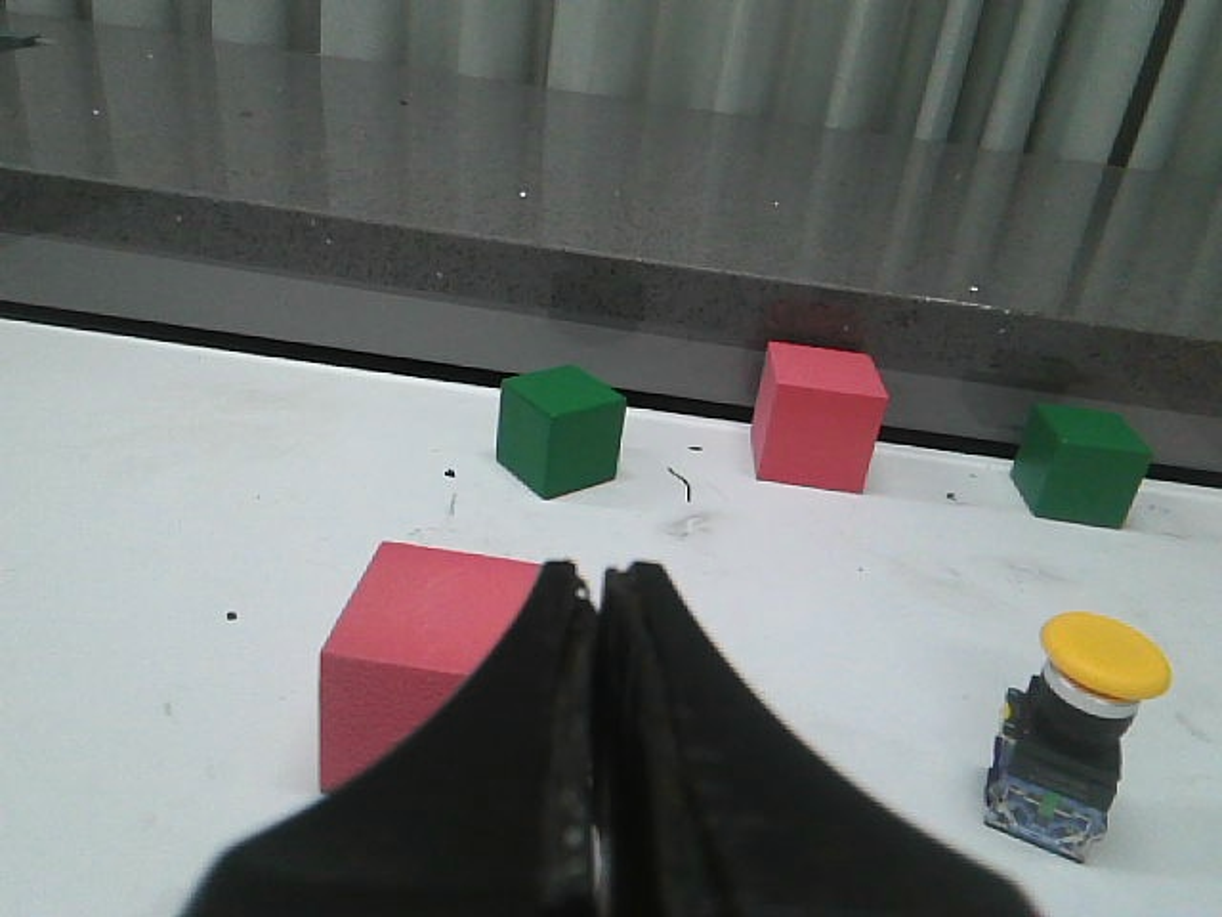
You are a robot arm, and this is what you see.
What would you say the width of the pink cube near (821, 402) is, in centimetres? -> 7.0
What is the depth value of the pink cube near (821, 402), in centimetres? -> 49.4
